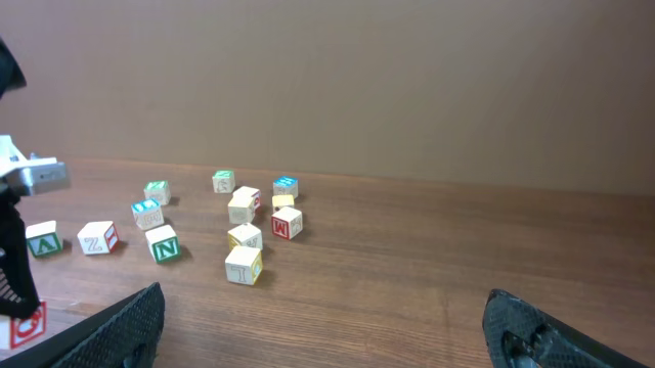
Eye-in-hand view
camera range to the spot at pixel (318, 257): 41 cm
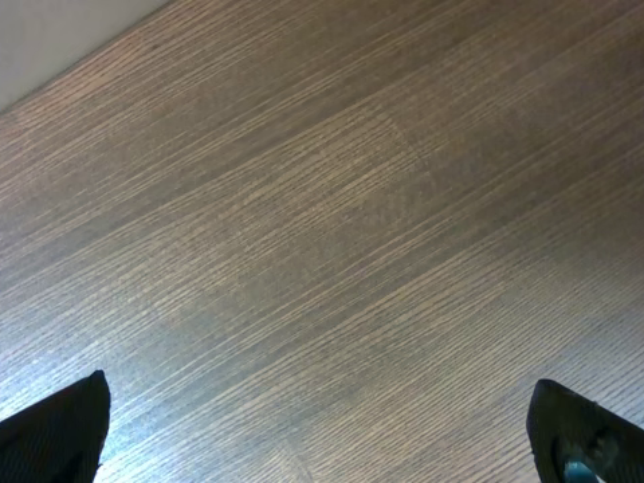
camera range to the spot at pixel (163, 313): 28 cm
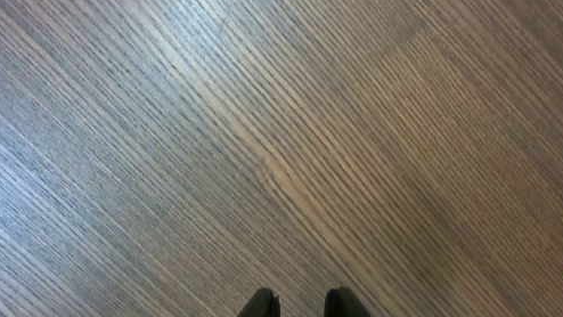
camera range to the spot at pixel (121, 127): 17 cm
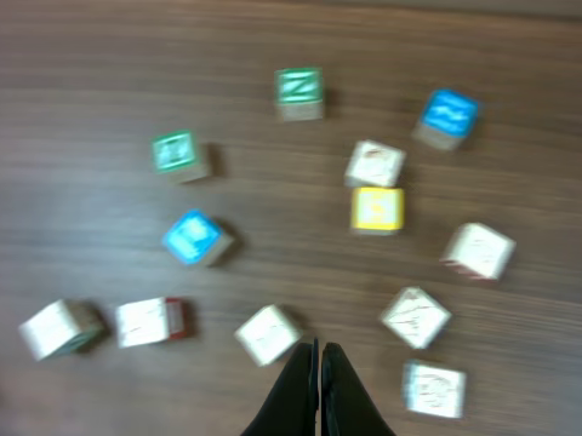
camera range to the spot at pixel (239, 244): 32 cm
